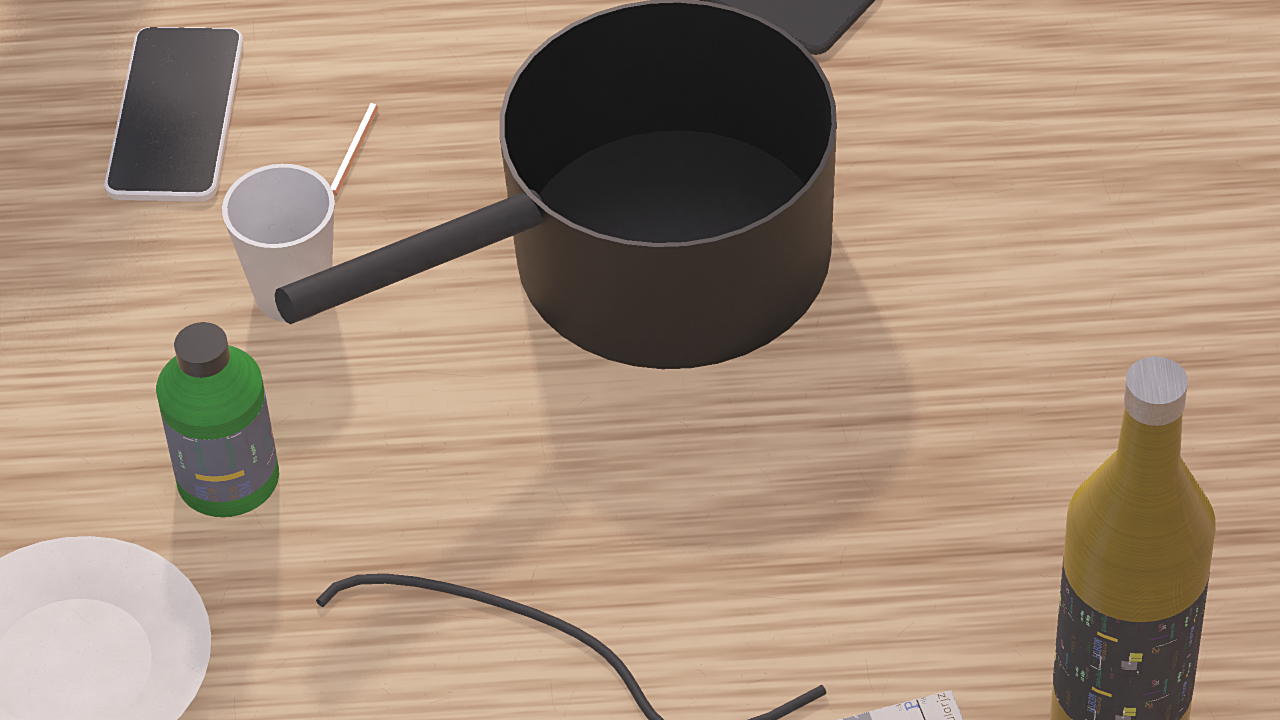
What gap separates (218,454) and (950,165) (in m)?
0.509

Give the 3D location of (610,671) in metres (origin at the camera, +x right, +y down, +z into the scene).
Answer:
(-0.017, 0.175, 2.072)

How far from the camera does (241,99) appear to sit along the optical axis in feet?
7.755

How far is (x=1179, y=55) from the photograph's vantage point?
7.732ft

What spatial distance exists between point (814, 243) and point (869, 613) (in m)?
0.238

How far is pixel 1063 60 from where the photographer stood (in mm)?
2358

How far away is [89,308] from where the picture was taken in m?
2.257

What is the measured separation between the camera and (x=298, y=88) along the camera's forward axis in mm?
2368

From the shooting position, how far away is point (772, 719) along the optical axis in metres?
2.043

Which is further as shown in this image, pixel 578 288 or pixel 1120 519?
pixel 578 288

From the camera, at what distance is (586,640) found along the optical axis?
2.080 m

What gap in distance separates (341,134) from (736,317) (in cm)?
31.6

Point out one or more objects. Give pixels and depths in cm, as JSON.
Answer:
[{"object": "bottle", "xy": [217, 424], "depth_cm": 208.6}]

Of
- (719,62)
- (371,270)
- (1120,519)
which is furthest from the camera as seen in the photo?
(719,62)

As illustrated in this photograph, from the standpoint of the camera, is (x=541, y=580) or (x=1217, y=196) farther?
(x=1217, y=196)

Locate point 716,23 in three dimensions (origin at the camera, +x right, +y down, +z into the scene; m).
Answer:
(0.047, -0.205, 2.249)

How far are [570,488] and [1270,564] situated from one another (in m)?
0.405

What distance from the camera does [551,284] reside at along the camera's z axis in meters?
2.195
